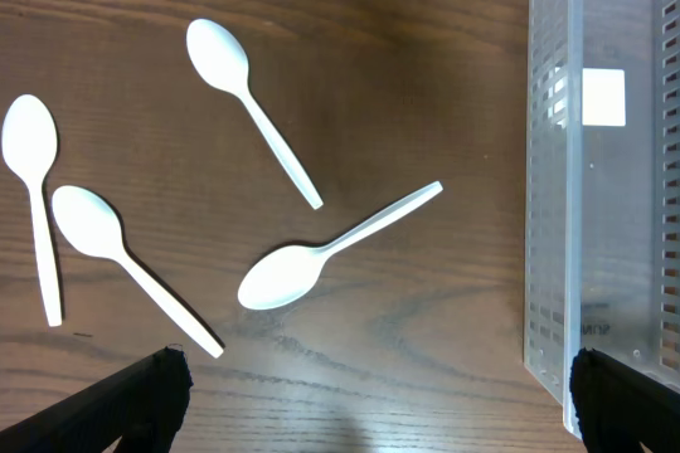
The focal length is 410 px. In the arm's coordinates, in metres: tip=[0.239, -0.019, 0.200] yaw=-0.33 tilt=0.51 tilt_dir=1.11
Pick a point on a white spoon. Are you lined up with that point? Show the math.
White spoon: pixel (86, 215)
Going straight down, the gripper lands at: (353, 285)
Gap right in the picture ~ -0.196 m
Gap up in the picture ~ 0.050 m
Picture right, in the arm's axes = (cos(yaw), sin(yaw)) = (cos(-0.33), sin(-0.33)) = (0.946, -0.324)
Picture up, in the arm's axes = (-sin(yaw), cos(yaw)) = (0.324, 0.946)
Move = gap right * picture right + gap up * picture up = -0.196 * (0.946, -0.324) + 0.050 * (0.324, 0.946) = (-0.169, 0.111) m
New position = tip + move = (0.239, -0.019) + (-0.169, 0.111) = (0.070, 0.092) m
Length of the move = sqrt((-0.169)**2 + 0.111**2) = 0.202 m
Lined up (within 0.02 m)? 0.202 >= 0.02, so no
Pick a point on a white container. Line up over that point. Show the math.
White container: pixel (651, 161)
Going straight down, the gripper lands at: (353, 285)
Gap right in the picture ~ 0.234 m
Gap up in the picture ~ 0.099 m
Picture right, in the arm's axes = (cos(yaw), sin(yaw)) = (cos(-0.33), sin(-0.33)) = (0.946, -0.324)
Picture up, in the arm's axes = (-sin(yaw), cos(yaw)) = (0.324, 0.946)
Move = gap right * picture right + gap up * picture up = 0.234 * (0.946, -0.324) + 0.099 * (0.324, 0.946) = (0.253, 0.018) m
New position = tip + move = (0.239, -0.019) + (0.253, 0.018) = (0.492, -0.001) m
Length of the move = sqrt(0.253**2 + 0.018**2) = 0.254 m
Lined up already (within 0.02 m)? 0.254 >= 0.02, so no
